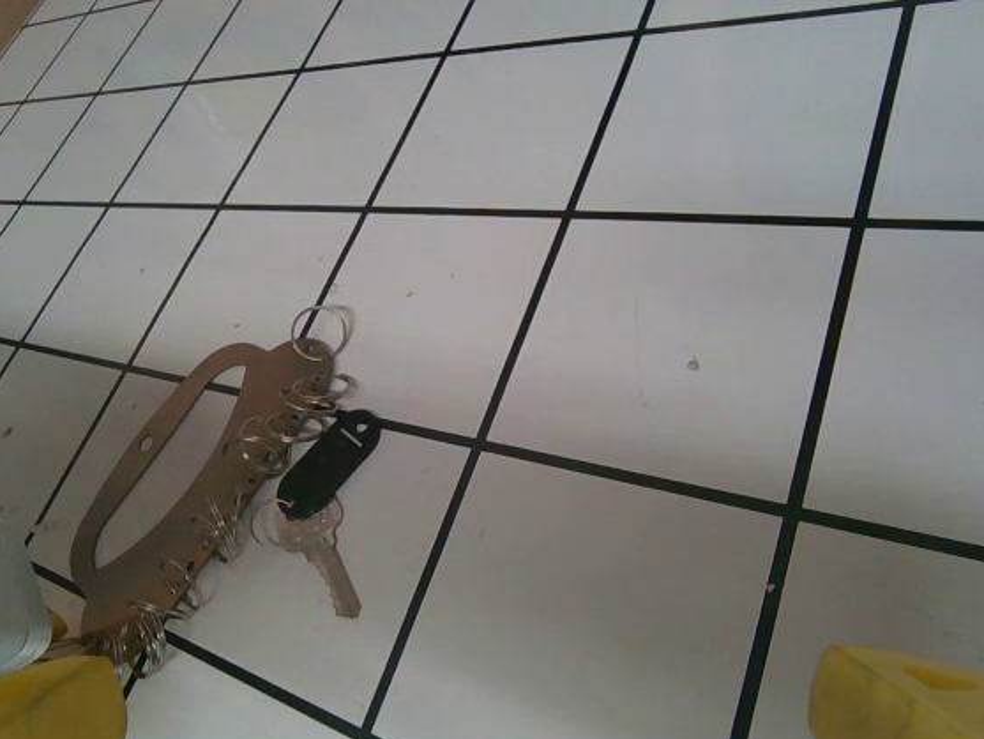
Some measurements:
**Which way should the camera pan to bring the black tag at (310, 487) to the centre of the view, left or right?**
Left.

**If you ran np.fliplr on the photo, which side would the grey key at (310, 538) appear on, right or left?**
Right.

